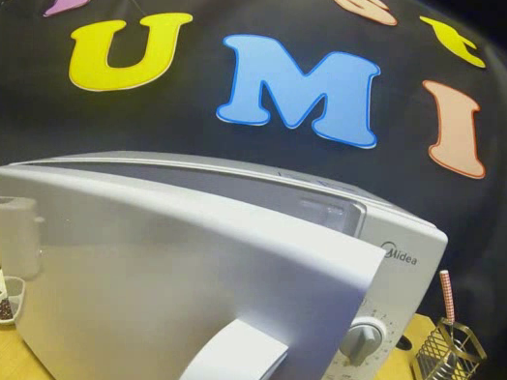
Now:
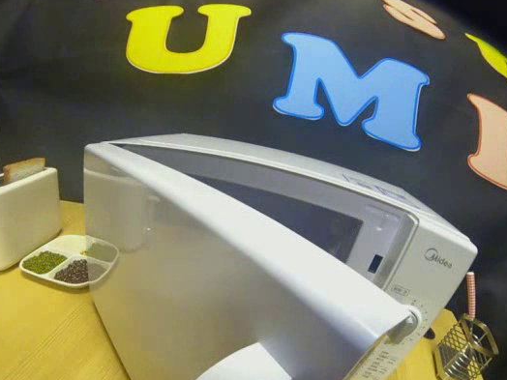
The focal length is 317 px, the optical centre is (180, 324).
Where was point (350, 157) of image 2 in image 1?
[298, 160]
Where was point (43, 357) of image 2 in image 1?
out of view
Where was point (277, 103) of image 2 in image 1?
[220, 112]
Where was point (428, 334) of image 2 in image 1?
[401, 343]
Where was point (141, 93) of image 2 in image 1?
[83, 113]
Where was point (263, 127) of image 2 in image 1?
[206, 137]
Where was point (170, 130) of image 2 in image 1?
[111, 149]
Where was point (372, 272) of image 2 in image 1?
hidden
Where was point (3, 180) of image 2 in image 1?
out of view
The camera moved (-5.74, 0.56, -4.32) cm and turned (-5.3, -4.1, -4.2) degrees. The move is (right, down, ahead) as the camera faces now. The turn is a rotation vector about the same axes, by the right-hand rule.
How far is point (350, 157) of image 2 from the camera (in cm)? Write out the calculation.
Same point in image 1: (298, 160)
Lens distortion: too large to triangulate
Depth by eye ~ 53.0 cm
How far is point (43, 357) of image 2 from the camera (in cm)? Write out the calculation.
Same point in image 1: out of view, so can't triangulate
Depth by eye ~ 35.5 cm
